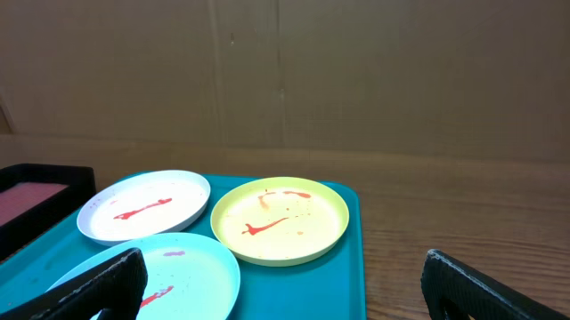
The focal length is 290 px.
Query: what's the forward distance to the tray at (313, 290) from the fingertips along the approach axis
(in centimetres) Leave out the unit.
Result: 14.4
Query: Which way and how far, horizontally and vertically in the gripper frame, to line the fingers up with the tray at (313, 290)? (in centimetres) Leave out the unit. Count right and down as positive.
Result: [3.2, 17.7]
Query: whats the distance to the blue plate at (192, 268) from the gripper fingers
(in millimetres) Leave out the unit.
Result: 270
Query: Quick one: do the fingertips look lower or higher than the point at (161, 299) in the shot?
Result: higher
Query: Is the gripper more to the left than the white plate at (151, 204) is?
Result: no
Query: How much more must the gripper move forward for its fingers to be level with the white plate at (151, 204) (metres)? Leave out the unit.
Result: 0.309
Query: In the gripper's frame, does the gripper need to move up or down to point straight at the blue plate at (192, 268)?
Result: down
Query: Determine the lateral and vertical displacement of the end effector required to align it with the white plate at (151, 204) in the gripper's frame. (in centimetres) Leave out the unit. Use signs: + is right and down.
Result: [-20.8, 18.3]
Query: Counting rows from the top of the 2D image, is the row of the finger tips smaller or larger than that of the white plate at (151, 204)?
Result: larger
